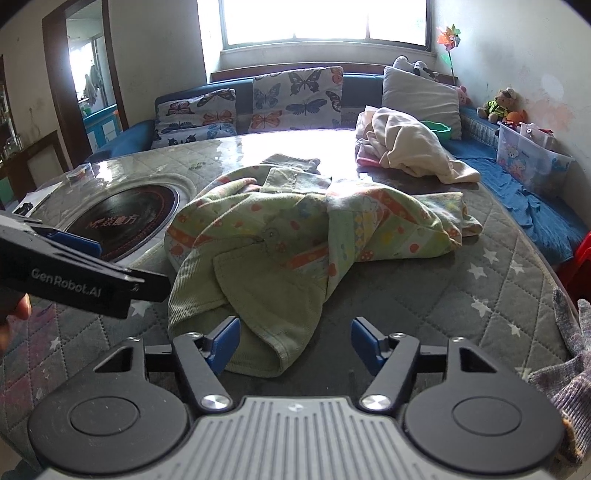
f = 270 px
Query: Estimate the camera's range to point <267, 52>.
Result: 201.0 cm
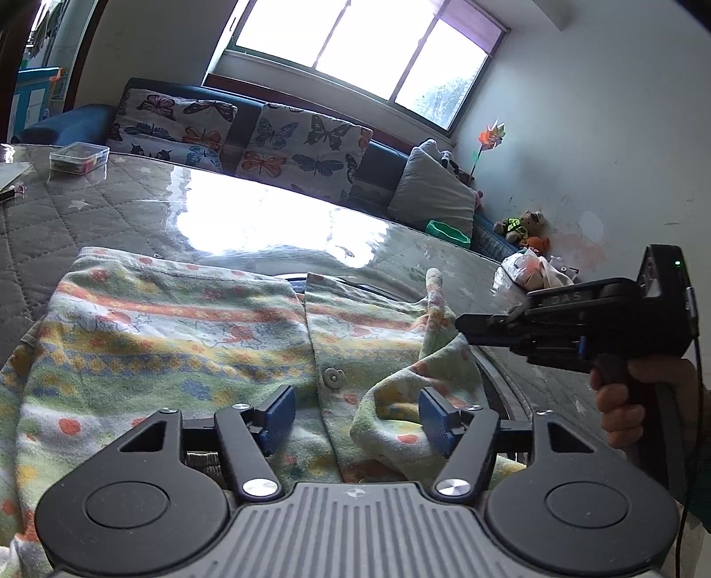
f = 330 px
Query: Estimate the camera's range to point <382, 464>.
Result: 14.8 cm
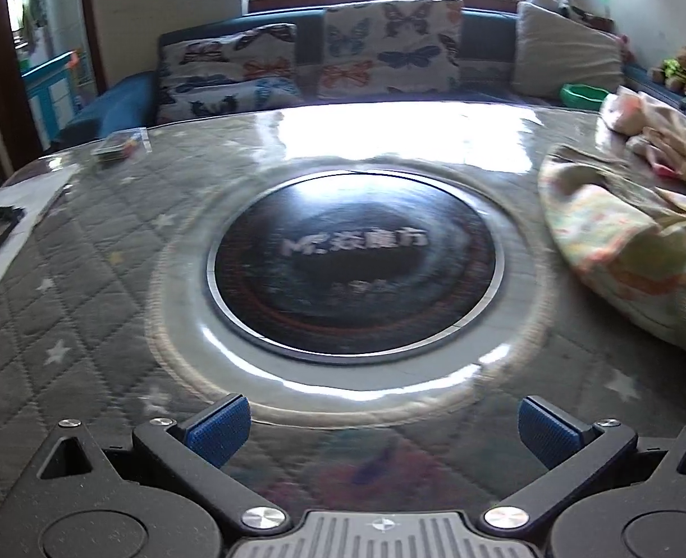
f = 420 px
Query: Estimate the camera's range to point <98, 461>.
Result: 7.1 cm
